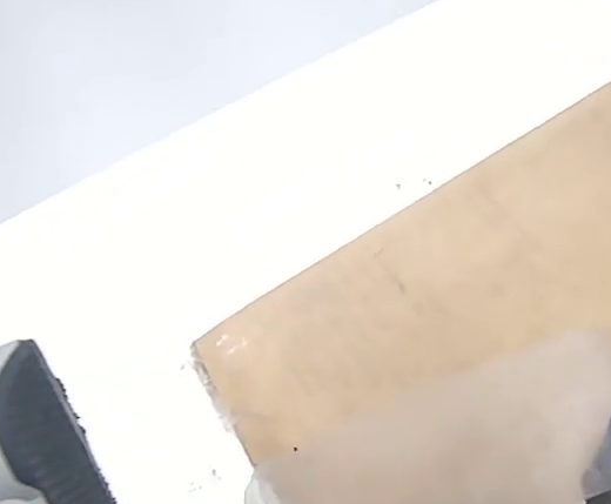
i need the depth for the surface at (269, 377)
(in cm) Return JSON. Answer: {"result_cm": 18.4}
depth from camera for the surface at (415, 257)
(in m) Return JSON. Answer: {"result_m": 0.197}
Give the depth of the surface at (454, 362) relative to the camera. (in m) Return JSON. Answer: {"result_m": 0.172}
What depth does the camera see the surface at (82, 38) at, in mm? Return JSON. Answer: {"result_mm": 1623}
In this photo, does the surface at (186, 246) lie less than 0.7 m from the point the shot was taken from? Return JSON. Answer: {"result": true}
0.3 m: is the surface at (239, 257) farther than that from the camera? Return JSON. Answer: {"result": true}
